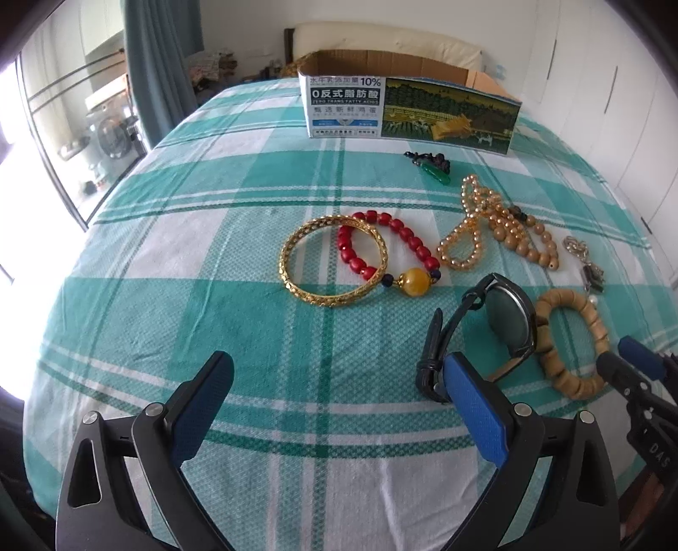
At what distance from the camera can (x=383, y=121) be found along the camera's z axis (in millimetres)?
259

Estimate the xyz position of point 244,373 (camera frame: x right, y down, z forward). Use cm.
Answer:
(-4.8, 4.8, 12.5)

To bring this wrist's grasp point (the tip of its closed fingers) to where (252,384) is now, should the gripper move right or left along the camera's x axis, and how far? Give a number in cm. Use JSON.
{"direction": "left", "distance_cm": 4.3}

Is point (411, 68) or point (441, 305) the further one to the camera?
point (411, 68)

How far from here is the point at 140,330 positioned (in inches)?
5.31

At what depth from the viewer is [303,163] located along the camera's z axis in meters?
0.24

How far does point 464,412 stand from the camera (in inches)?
3.19

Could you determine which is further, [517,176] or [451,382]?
[517,176]

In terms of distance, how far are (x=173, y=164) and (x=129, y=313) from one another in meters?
0.21

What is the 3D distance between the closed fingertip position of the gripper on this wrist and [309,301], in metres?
0.03

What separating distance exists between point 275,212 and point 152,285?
0.11m

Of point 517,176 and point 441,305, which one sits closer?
point 441,305

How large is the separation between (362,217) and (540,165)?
13.17 inches

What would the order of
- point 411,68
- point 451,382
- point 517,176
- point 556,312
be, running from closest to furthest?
point 451,382 < point 556,312 < point 517,176 < point 411,68

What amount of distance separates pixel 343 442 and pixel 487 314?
0.11 metres

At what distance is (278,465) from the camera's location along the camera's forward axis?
9.8cm

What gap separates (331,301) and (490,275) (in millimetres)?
90

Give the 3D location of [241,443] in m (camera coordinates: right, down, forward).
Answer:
(-0.046, 0.079, 0.103)

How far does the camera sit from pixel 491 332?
13.7 centimetres

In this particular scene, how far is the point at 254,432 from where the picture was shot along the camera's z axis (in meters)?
0.11

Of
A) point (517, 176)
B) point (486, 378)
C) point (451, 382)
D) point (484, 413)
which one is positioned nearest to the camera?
point (484, 413)

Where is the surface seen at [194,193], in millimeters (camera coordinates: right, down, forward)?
(-139, -86, 219)

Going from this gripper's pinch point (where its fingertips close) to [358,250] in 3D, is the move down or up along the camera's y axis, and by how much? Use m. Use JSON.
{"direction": "up", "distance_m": 0.055}

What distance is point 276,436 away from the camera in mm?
106

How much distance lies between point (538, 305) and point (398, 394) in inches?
4.56

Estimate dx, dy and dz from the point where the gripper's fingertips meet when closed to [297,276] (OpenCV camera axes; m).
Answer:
(-0.024, -0.037, 0.030)

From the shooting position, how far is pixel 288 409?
11.5 cm
